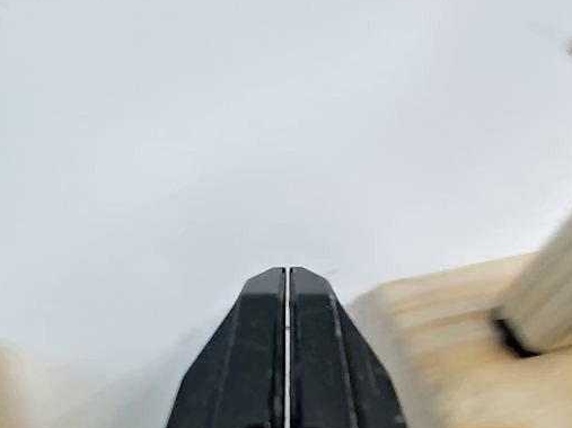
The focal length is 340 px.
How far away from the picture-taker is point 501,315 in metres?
0.10

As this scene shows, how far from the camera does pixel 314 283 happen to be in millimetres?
81

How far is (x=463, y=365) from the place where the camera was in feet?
0.29

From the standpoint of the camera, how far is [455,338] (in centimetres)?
9.4

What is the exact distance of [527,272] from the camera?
9.6 centimetres

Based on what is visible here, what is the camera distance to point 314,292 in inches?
3.05

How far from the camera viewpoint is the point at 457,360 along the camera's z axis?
89mm

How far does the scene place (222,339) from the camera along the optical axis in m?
0.07

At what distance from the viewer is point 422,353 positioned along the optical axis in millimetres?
90

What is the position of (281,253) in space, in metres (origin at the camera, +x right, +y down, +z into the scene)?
(-0.002, 0.016, 0.132)
